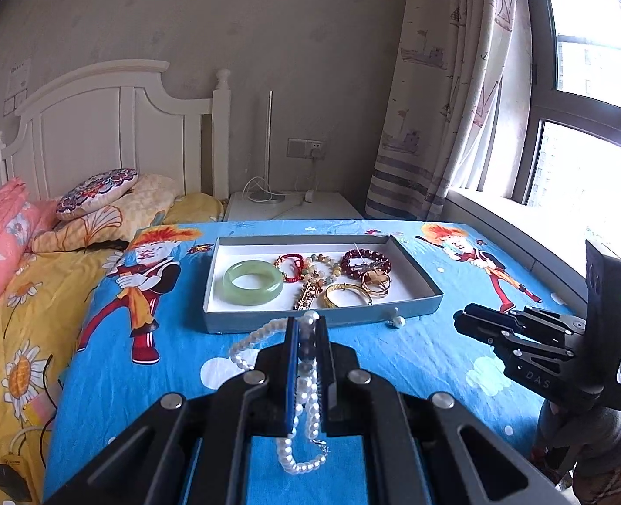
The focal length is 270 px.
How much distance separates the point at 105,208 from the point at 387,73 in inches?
51.54

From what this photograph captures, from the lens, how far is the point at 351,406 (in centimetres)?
6.4

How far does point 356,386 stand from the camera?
66 millimetres

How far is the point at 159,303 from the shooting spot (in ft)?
0.982

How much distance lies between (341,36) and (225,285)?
1208mm

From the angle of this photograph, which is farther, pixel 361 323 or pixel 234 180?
pixel 234 180

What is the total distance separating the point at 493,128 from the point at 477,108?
0.166 metres

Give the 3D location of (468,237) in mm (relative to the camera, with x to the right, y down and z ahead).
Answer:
(391, -39, 584)

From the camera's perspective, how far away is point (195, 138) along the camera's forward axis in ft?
3.297

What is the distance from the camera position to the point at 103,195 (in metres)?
0.708

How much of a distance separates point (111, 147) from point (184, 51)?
53.9cm

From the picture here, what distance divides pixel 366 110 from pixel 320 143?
27.9cm

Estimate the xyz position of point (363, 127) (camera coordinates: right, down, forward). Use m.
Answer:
(0.251, -0.595, 1.160)

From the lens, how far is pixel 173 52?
0.804 metres

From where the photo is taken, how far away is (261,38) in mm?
866

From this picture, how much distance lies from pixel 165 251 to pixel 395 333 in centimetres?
37.3

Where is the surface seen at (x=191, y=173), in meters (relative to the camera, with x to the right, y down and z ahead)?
(-0.524, -0.354, 1.074)

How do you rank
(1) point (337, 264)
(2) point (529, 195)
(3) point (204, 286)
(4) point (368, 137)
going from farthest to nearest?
(4) point (368, 137) > (2) point (529, 195) > (1) point (337, 264) > (3) point (204, 286)

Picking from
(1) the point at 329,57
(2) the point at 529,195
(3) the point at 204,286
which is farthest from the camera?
(1) the point at 329,57

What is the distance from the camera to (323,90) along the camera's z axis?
1043 millimetres

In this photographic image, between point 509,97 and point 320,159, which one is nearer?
point 509,97

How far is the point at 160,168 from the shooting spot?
3.366 ft

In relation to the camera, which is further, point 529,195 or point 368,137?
point 368,137
